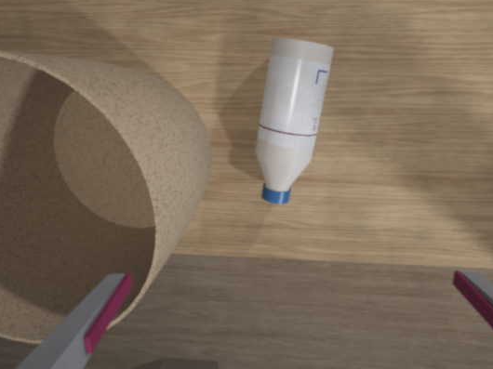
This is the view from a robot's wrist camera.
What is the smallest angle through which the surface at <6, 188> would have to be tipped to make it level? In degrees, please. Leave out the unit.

86

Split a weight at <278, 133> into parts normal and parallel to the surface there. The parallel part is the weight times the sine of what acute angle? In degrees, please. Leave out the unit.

16

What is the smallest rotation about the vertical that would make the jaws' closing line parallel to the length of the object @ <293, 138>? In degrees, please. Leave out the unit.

81

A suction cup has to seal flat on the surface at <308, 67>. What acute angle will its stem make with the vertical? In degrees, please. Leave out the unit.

16

